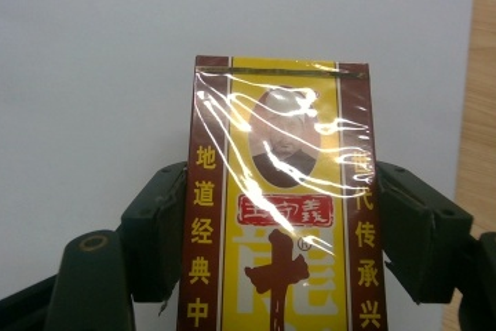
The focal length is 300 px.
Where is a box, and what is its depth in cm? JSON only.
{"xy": [283, 264], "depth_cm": 8.1}
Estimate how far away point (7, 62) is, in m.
0.169
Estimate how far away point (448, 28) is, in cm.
18.4
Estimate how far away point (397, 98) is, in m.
0.162
